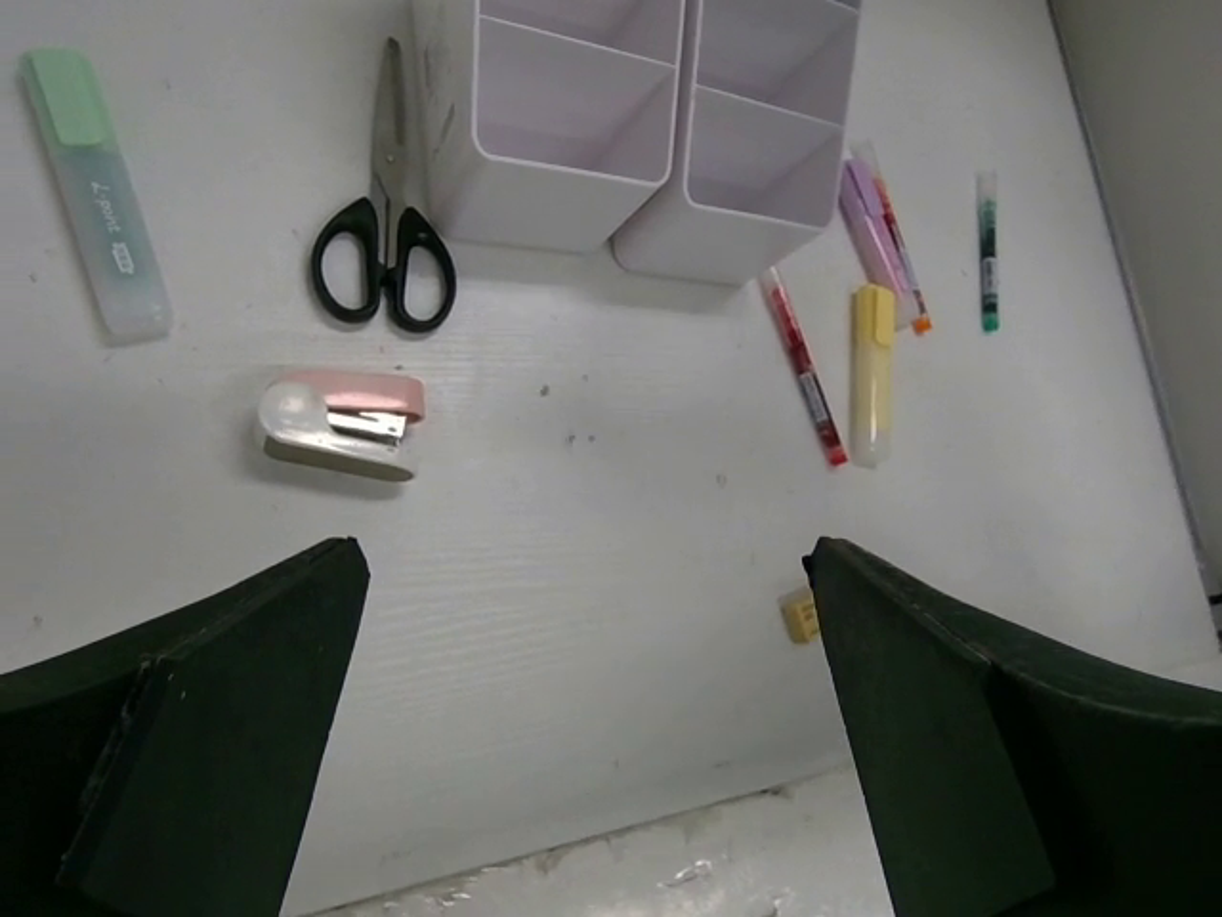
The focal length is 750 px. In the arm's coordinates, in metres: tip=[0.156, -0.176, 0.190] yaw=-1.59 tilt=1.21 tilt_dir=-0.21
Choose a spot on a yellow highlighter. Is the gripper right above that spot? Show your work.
Yellow highlighter: pixel (875, 300)
Going straight down, the gripper lands at: (401, 621)
Gap right in the image ≈ 0.279 m
Gap up in the image ≈ 0.207 m
Image right, in the arm's axes = (cos(yaw), sin(yaw)) = (cos(-1.59), sin(-1.59)) = (-0.019, -1.000)
Image up, in the arm's axes = (-sin(yaw), cos(yaw)) = (1.000, -0.019)
Move = gap right * image right + gap up * image up = 0.279 * (-0.019, -1.000) + 0.207 * (1.000, -0.019) = (0.202, -0.283) m
New position = tip + move = (0.156, -0.176) + (0.202, -0.283) = (0.358, -0.459) m
Length of the move = sqrt(0.202^2 + (-0.283)^2) = 0.348 m
Lined up (within 0.02 m)? 0.348 >= 0.02, so no
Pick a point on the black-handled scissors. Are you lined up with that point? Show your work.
Black-handled scissors: pixel (388, 230)
Going straight down, the gripper lands at: (401, 621)
Gap right in the image ≈ -0.020 m
Gap up in the image ≈ 0.177 m
Image right, in the arm's axes = (cos(yaw), sin(yaw)) = (cos(-1.59), sin(-1.59)) = (-0.019, -1.000)
Image up, in the arm's axes = (-sin(yaw), cos(yaw)) = (1.000, -0.019)
Move = gap right * image right + gap up * image up = -0.020 * (-0.019, -1.000) + 0.177 * (1.000, -0.019) = (0.177, 0.017) m
New position = tip + move = (0.156, -0.176) + (0.177, 0.017) = (0.333, -0.159) m
Length of the move = sqrt(0.177^2 + 0.017^2) = 0.178 m
Lined up (within 0.02 m)? 0.178 >= 0.02, so no
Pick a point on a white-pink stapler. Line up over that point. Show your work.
White-pink stapler: pixel (325, 419)
Going straight down, the gripper lands at: (401, 621)
Gap right in the image ≈ -0.040 m
Gap up in the image ≈ 0.075 m
Image right, in the arm's axes = (cos(yaw), sin(yaw)) = (cos(-1.59), sin(-1.59)) = (-0.019, -1.000)
Image up, in the arm's axes = (-sin(yaw), cos(yaw)) = (1.000, -0.019)
Move = gap right * image right + gap up * image up = -0.040 * (-0.019, -1.000) + 0.075 * (1.000, -0.019) = (0.076, 0.039) m
New position = tip + move = (0.156, -0.176) + (0.076, 0.039) = (0.232, -0.137) m
Length of the move = sqrt(0.076^2 + 0.039^2) = 0.085 m
Lined up to begin with (within 0.02 m)? 0.085 >= 0.02, so no
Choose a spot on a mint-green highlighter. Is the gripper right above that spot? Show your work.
Mint-green highlighter: pixel (62, 81)
Going straight down, the gripper lands at: (401, 621)
Gap right in the image ≈ -0.148 m
Gap up in the image ≈ 0.200 m
Image right, in the arm's axes = (cos(yaw), sin(yaw)) = (cos(-1.59), sin(-1.59)) = (-0.019, -1.000)
Image up, in the arm's axes = (-sin(yaw), cos(yaw)) = (1.000, -0.019)
Move = gap right * image right + gap up * image up = -0.148 * (-0.019, -1.000) + 0.200 * (1.000, -0.019) = (0.203, 0.144) m
New position = tip + move = (0.156, -0.176) + (0.203, 0.144) = (0.359, -0.032) m
Length of the move = sqrt(0.203^2 + 0.144^2) = 0.249 m
Lined up (within 0.02 m)? 0.249 >= 0.02, so no
